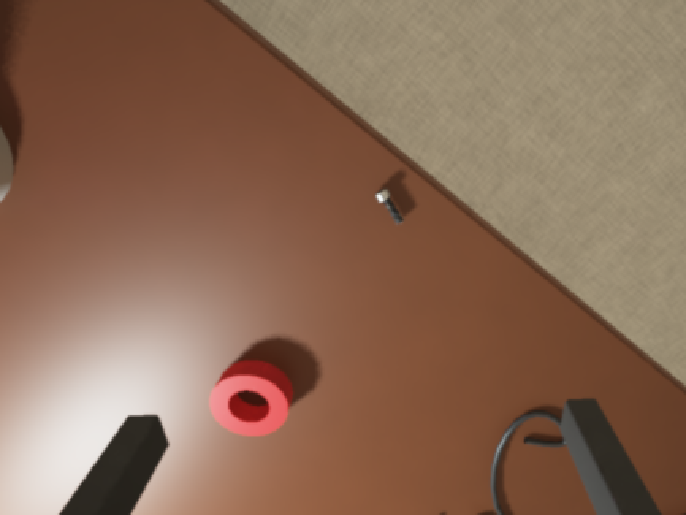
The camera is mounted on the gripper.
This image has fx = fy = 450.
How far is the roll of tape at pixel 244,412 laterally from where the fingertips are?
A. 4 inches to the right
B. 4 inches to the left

B. 4 inches to the left

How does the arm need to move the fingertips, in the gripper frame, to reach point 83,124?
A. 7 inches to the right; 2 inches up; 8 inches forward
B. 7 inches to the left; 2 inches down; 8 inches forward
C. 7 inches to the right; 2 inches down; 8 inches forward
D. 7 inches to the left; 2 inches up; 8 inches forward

D. 7 inches to the left; 2 inches up; 8 inches forward

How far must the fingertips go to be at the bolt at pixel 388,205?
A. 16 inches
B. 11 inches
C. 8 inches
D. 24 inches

C. 8 inches

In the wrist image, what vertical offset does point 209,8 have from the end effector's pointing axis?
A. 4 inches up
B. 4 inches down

A. 4 inches up

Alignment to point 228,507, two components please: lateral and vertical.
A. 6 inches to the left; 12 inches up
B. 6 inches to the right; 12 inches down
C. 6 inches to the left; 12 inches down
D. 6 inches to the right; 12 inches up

C. 6 inches to the left; 12 inches down

